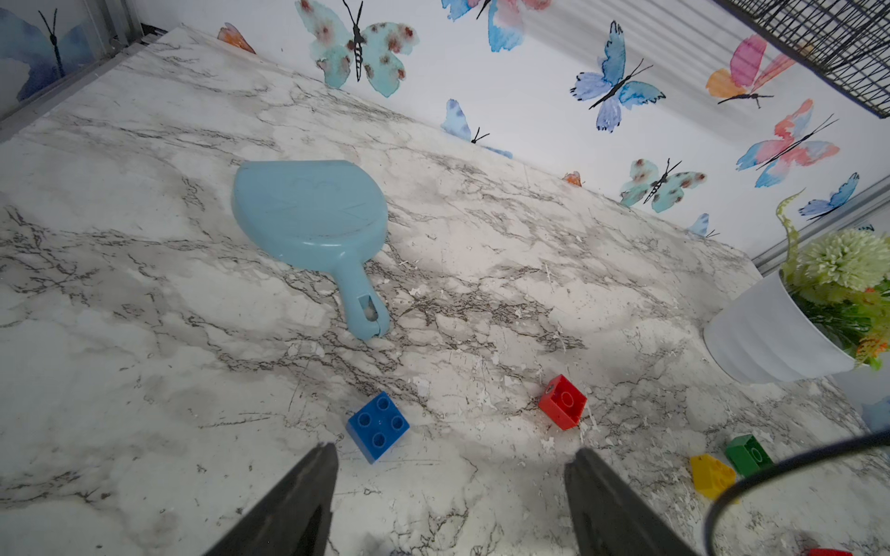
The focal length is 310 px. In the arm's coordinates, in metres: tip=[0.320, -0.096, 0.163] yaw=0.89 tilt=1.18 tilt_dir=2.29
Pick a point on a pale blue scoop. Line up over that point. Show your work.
Pale blue scoop: pixel (313, 216)
Where the gripper would land: (363, 510)
Offset right in the picture ≈ -0.085 m
Offset up in the picture ≈ 0.202 m
Picture right, in the arm's axes = (cos(yaw), sin(yaw)) = (cos(0.89), sin(0.89)) = (0.629, 0.777)
Picture up, in the arm's axes = (-sin(yaw), cos(yaw)) = (-0.777, 0.629)
Move = offset right × picture right + offset up × picture up = -0.085 × (0.629, 0.777) + 0.202 × (-0.777, 0.629) = (-0.210, 0.061) m
New position = tip + move = (0.320, -0.096) + (-0.210, 0.061) = (0.110, -0.035) m
Distance to move = √((-0.210)² + 0.061²) = 0.219 m
Lined up before the move (within 0.02 m)? 0.219 ≥ 0.02, so no
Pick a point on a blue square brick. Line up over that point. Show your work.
Blue square brick: pixel (378, 426)
Where the gripper would land: (363, 510)
Offset right in the picture ≈ -0.001 m
Offset up in the picture ≈ 0.043 m
Picture right, in the arm's axes = (cos(yaw), sin(yaw)) = (cos(0.89), sin(0.89)) = (0.629, 0.777)
Picture up, in the arm's axes = (-sin(yaw), cos(yaw)) = (-0.777, 0.629)
Move = offset right × picture right + offset up × picture up = -0.001 × (0.629, 0.777) + 0.043 × (-0.777, 0.629) = (-0.034, 0.026) m
New position = tip + move = (0.320, -0.096) + (-0.034, 0.026) = (0.286, -0.070) m
Distance to move = √((-0.034)² + 0.026²) = 0.043 m
Lined up before the move (within 0.02 m)? 0.043 ≥ 0.02, so no
